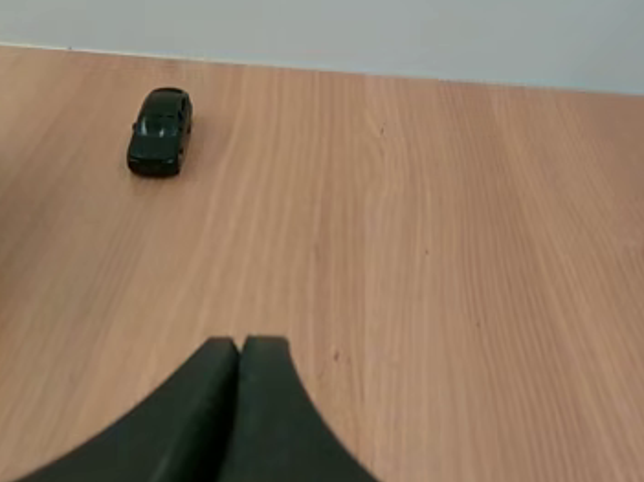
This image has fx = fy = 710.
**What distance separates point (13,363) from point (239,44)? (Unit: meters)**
0.273

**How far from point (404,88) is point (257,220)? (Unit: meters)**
0.170

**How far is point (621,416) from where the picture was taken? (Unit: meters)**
0.275

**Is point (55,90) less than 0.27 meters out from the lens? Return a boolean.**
False

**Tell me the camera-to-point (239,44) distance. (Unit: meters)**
0.472

